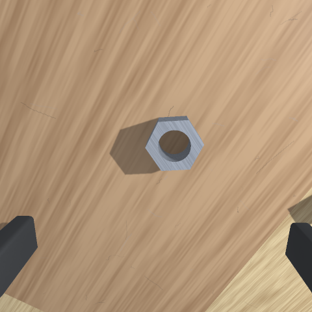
Query: Given the surface at x=227, y=14 and the surface at x=277, y=175, return the one closer to the camera. Answer in JSON.
Result: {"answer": "surface at x=227, y=14"}
Query: From the camera, how far is the surface at x=98, y=43 (inches)? Answer in JSON.
Result: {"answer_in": 7.7}
Query: In terms of depth, which comes first from the camera: the nut at x=179, y=158 or the surface at x=295, y=275? Answer in JSON.
Result: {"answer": "nut at x=179, y=158"}
Query: closer one? the surface at x=212, y=283 / the surface at x=262, y=102
Answer in JSON.
Result: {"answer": "surface at x=262, y=102"}
Query: What depth does the camera see the surface at x=135, y=153 at (inches)? Answer in JSON.
Result: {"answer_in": 8.7}
